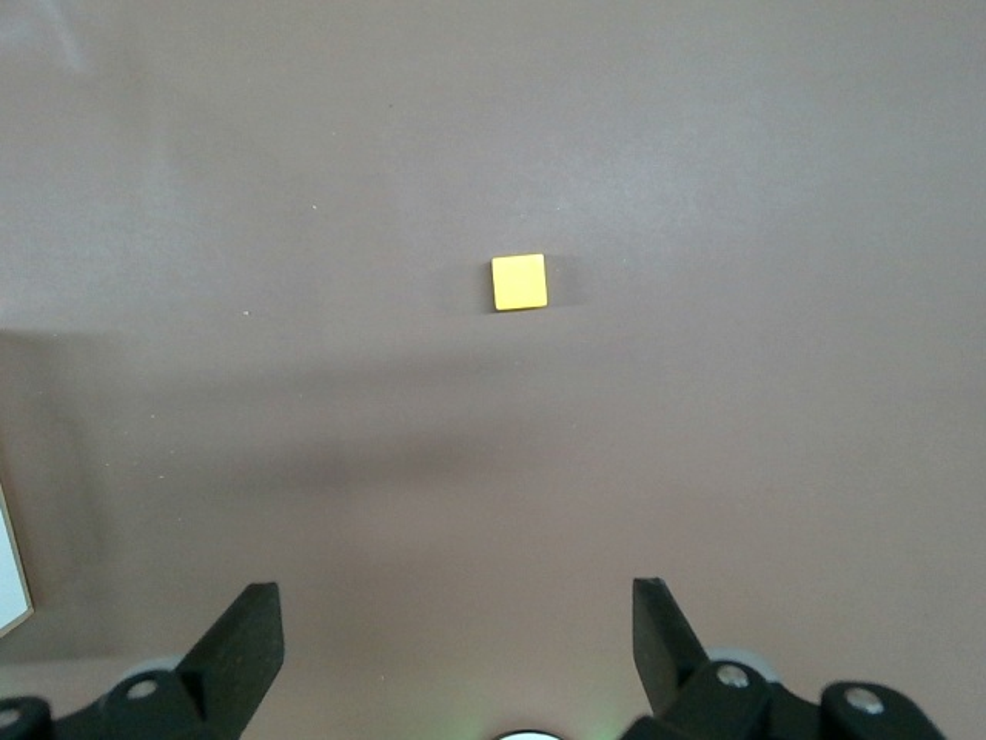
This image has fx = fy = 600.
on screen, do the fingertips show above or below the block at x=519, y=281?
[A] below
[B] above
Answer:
[A] below
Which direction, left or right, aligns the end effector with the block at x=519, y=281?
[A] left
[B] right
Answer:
[B] right
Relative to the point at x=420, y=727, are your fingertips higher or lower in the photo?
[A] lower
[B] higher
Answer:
[B] higher
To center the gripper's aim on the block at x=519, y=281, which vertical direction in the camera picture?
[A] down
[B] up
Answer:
[B] up
